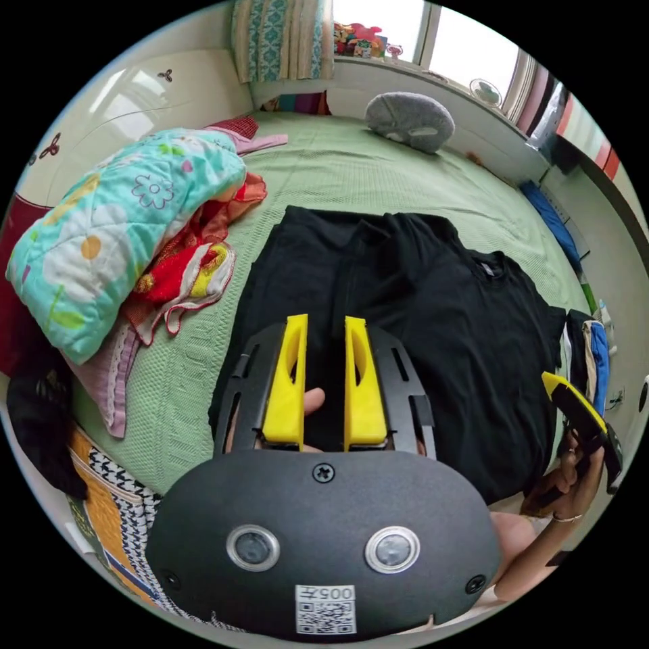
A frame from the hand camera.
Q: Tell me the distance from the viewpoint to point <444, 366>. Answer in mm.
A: Around 230 millimeters.
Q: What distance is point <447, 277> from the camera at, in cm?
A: 29.5 centimeters, roughly.
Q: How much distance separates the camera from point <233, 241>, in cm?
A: It's 35.1 centimeters away.
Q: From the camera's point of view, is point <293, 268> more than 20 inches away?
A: Nope.
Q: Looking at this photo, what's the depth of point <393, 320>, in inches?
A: Its depth is about 9.7 inches.
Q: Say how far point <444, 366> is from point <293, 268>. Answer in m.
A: Straight line: 0.253 meters.
